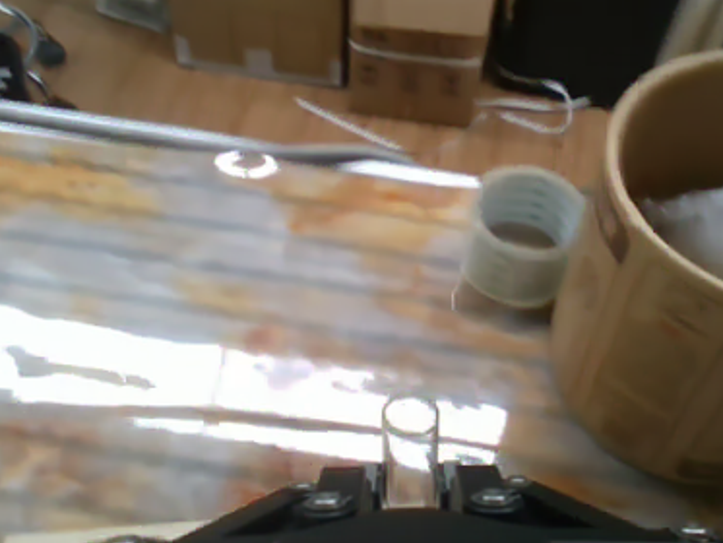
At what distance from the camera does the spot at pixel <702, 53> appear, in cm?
55.4 centimetres

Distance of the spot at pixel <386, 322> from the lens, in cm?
66.3 centimetres

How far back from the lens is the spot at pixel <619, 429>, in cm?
57.5 centimetres

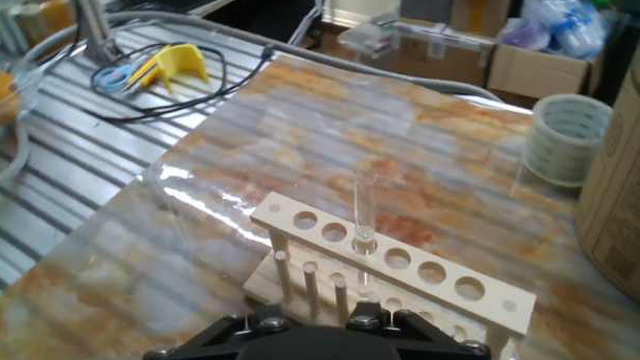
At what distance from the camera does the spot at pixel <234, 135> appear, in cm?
63.2 centimetres

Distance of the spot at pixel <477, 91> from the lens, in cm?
67.2 centimetres

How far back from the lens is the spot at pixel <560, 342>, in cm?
40.1 centimetres

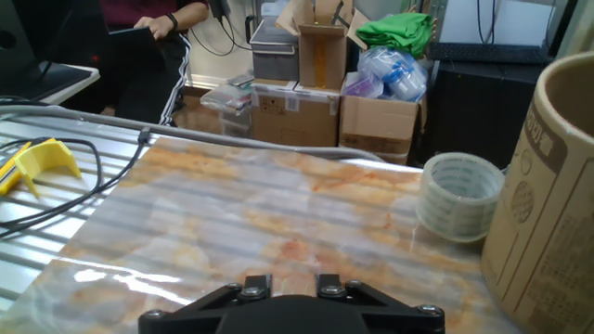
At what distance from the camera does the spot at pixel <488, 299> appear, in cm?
44.1 centimetres

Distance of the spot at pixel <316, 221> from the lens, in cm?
52.8 centimetres

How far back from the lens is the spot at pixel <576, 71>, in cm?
39.4 centimetres

